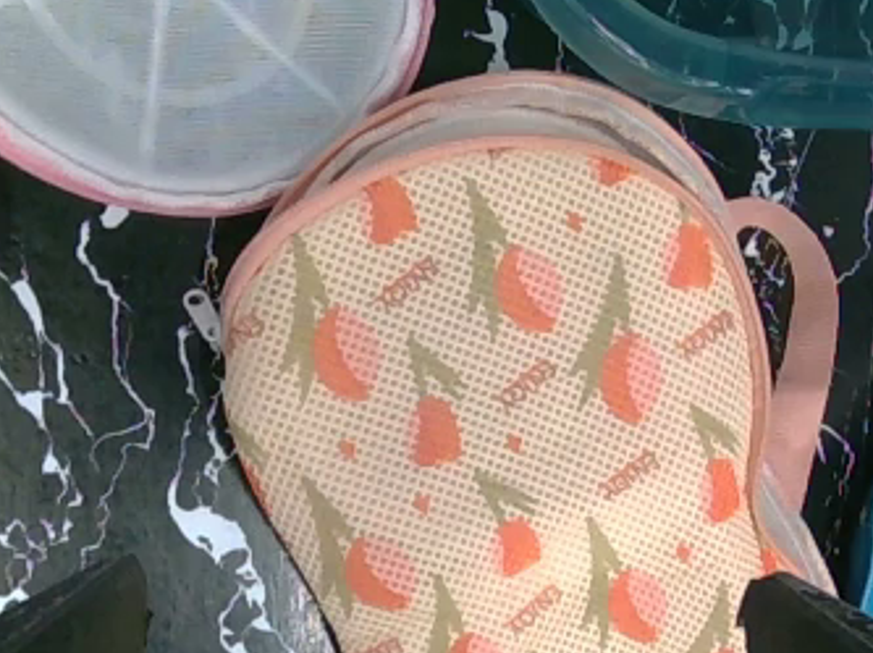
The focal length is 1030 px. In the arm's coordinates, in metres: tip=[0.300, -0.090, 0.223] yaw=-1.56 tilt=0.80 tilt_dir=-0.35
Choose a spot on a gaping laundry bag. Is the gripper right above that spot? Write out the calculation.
Gaping laundry bag: pixel (155, 9)
Spot straight below the gripper: (255, 442)
Offset right in the picture ≈ -0.026 m
Offset up in the picture ≈ 0.132 m
Picture right, in the arm's axes = (cos(yaw), sin(yaw)) = (cos(-1.56), sin(-1.56)) = (0.011, -1.000)
Picture up, in the arm's axes = (-sin(yaw), cos(yaw)) = (1.000, 0.011)
Move = offset right × picture right + offset up × picture up = -0.026 × (0.011, -1.000) + 0.132 × (1.000, 0.011) = (0.132, 0.027) m
Target = tip + move = (0.300, -0.090) + (0.132, 0.027) = (0.432, -0.063) m
Length of the move = √(0.132² + 0.027²) = 0.135 m
Lined up (within 0.02 m)? 0.135 ≥ 0.02, so no
